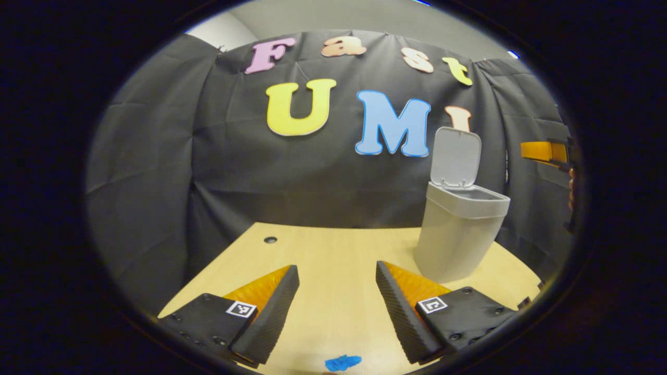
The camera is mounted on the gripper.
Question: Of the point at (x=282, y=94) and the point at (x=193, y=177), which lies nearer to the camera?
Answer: the point at (x=282, y=94)

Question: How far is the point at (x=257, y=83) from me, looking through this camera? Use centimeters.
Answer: 57.1 cm

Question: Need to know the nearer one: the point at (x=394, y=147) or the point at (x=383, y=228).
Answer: the point at (x=394, y=147)

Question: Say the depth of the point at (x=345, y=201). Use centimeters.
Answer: 70.9 cm

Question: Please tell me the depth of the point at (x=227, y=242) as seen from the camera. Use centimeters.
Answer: 79.6 cm

